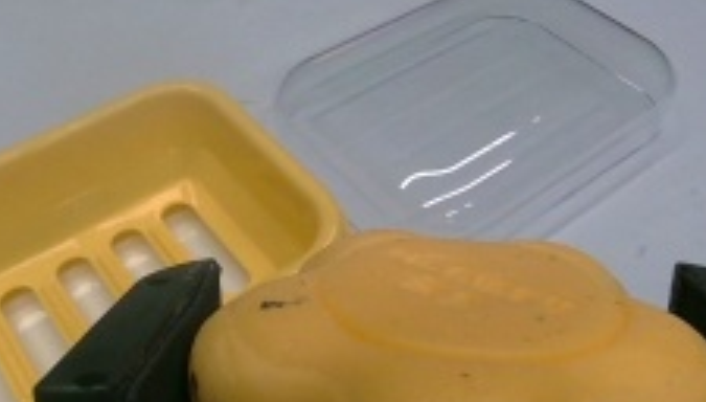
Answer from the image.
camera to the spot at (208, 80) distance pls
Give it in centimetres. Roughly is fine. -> I'd estimate 28 centimetres.
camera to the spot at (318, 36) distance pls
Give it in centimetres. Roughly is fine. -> I'd estimate 30 centimetres.
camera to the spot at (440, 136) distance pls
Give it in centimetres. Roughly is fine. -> I'd estimate 25 centimetres.
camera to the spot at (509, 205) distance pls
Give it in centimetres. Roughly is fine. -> I'd estimate 23 centimetres.
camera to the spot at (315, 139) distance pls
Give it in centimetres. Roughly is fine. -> I'd estimate 25 centimetres.
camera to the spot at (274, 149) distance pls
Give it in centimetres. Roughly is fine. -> I'd estimate 20 centimetres.
